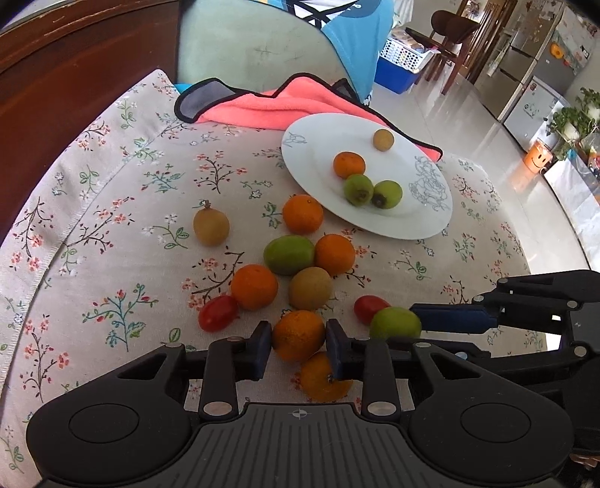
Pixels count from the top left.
What's the camera depth reading for the pink towel at (263, 109)?
(A) 29.6 cm
(B) 129.2 cm
(C) 61.9 cm
-> A
What's the camera depth reading for the green fruit at (289, 254)?
(A) 9.6 cm
(B) 18.9 cm
-> B
What's the camera depth reading for the white plate at (323, 150)?
(A) 29.3 cm
(B) 15.2 cm
-> A
What's the camera depth reading for the orange mandarin at (298, 340)?
(A) 8.7 cm
(B) 14.0 cm
-> B
What's the camera depth reading for the spot at (311, 268)?
(A) 18.7 cm
(B) 37.3 cm
-> A
What's the camera depth reading for the spot at (375, 65)?
(A) 33.9 cm
(B) 21.2 cm
-> A
Is it the case that the spot at (255, 351) is closer to the camera than the spot at (349, 233)?
(A) Yes
(B) No
-> A
Who's farther from the camera here, the spot at (199, 248) or the spot at (383, 118)?
(A) the spot at (383, 118)
(B) the spot at (199, 248)
-> A
